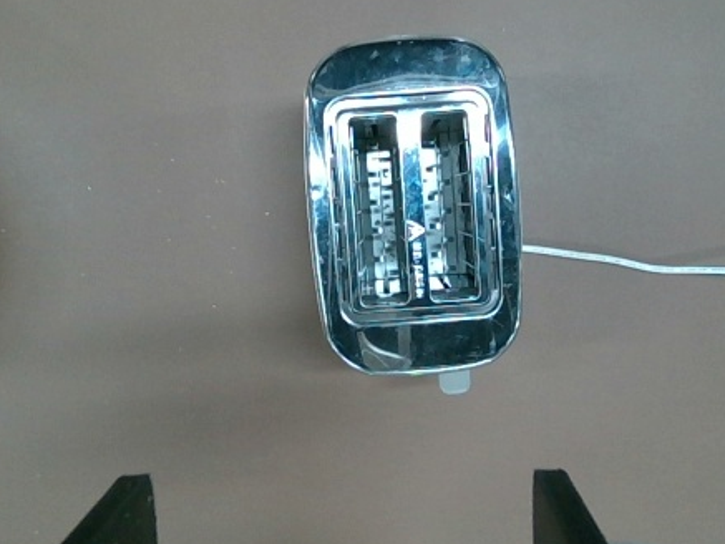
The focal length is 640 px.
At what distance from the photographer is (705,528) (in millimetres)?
671

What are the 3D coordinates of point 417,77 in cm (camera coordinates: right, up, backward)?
(3.9, 13.9, -45.1)

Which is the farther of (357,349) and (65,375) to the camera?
(65,375)

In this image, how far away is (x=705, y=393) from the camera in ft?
2.148

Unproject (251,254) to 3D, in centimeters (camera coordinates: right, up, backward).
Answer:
(-11.1, 1.8, -65.2)

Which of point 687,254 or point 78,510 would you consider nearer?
point 687,254

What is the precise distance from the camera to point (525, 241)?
0.643 m

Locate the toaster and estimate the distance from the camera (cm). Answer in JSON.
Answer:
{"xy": [415, 228], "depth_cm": 47.3}

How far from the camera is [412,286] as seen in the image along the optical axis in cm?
47.4

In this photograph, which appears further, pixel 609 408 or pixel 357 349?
pixel 609 408

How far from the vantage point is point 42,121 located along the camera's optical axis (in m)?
0.642

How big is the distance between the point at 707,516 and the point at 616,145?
404 mm

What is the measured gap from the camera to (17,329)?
66.5 centimetres

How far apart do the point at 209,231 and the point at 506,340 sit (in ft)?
1.070

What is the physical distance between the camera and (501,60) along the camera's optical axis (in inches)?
24.57

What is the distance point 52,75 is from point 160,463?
0.407 meters

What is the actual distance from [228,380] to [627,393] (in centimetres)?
41.3

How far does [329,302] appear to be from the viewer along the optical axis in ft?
1.548
